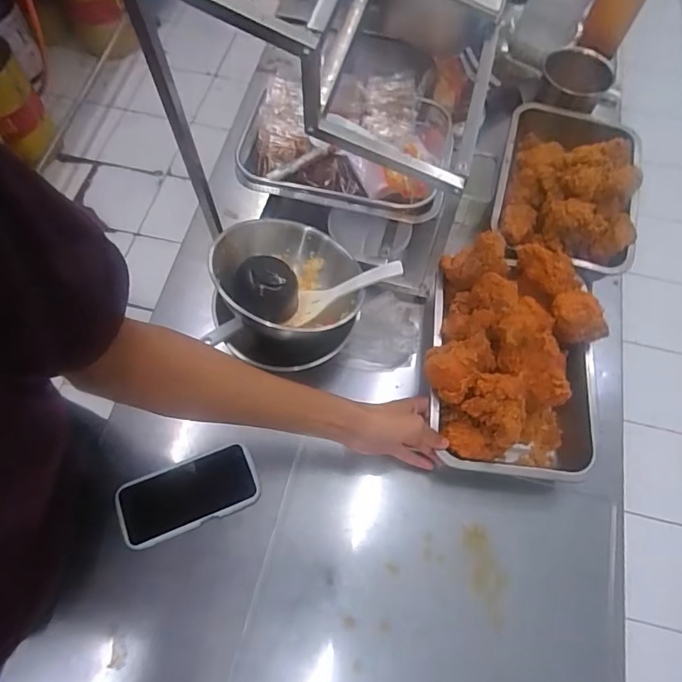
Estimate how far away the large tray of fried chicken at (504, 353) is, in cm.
61.2
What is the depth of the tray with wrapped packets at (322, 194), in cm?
70.7
